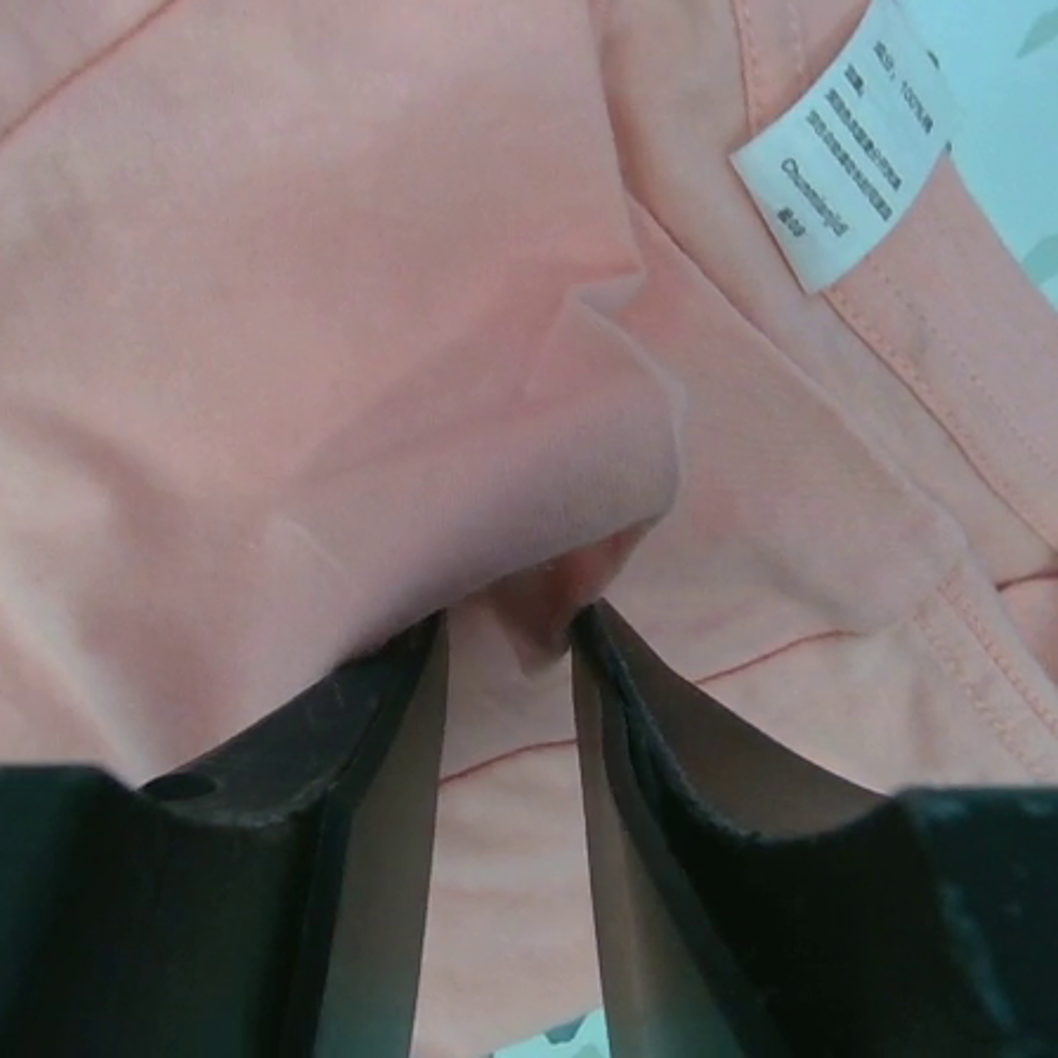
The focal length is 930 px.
Operator: real length of the white care label at x=834, y=173? Tell me briefly.
Robot: Estimated 35 mm.
Operator: How far is the salmon-pink cloth t-shirt at x=242, y=301 located from the white care label at x=834, y=173? Answer in a sentence.
Robot: That's roughly 90 mm.
